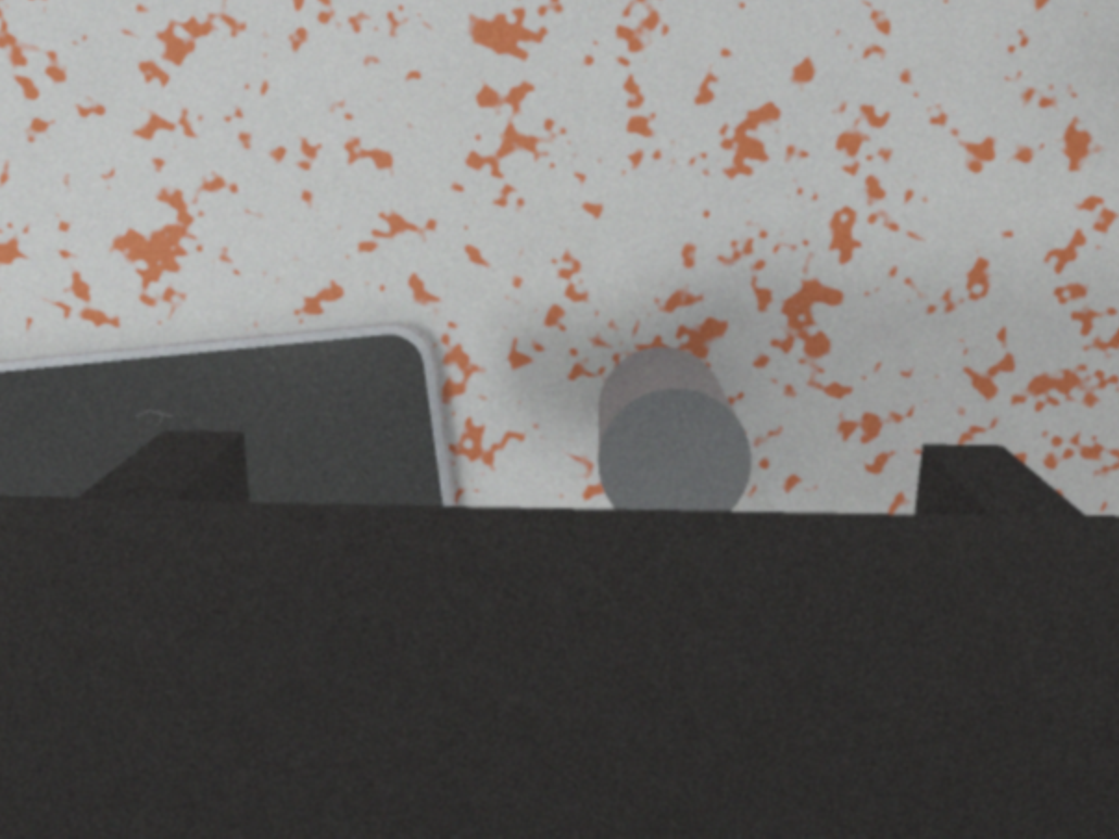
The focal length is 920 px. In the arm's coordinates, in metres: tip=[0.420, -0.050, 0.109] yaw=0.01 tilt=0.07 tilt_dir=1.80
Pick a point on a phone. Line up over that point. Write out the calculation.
Phone: pixel (271, 388)
Spot straight below the gripper: (590, 352)
Offset right in the picture ≈ -0.085 m
Offset up in the picture ≈ -0.009 m
Picture right, in the arm's axes = (cos(yaw), sin(yaw)) = (cos(0.01), sin(0.01)) = (1.000, 0.010)
Picture up, in the arm's axes = (-sin(yaw), cos(yaw)) = (-0.010, 1.000)
Move = offset right · picture right + offset up · picture up = -0.085 · (1.000, 0.010) + (-0.009) · (-0.010, 1.000) = (-0.085, -0.010) m
Goal = tip + move = (0.420, -0.050) + (-0.085, -0.010) = (0.335, -0.060) m
Length of the move = √((-0.085)² + (-0.010)²) = 0.086 m
Lined up before the move (within 0.02 m)? 0.086 ≥ 0.02, so no
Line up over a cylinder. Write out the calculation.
Cylinder: pixel (669, 436)
Spot straight below the gripper: (590, 352)
Offset right in the picture ≈ 0.018 m
Offset up in the picture ≈ -0.008 m
Picture right, in the arm's axes = (cos(yaw), sin(yaw)) = (cos(0.01), sin(0.01)) = (1.000, 0.010)
Picture up, in the arm's axes = (-sin(yaw), cos(yaw)) = (-0.010, 1.000)
Move = offset right · picture right + offset up · picture up = 0.018 · (1.000, 0.010) + (-0.008) · (-0.010, 1.000) = (0.018, -0.008) m
Goal = tip + move = (0.420, -0.050) + (0.018, -0.008) = (0.438, -0.058) m
Length of the move = √(0.018² + (-0.008)²) = 0.01970 m
Lined up before the move (within 0.02 m)? 0.01970 < 0.02, so yes
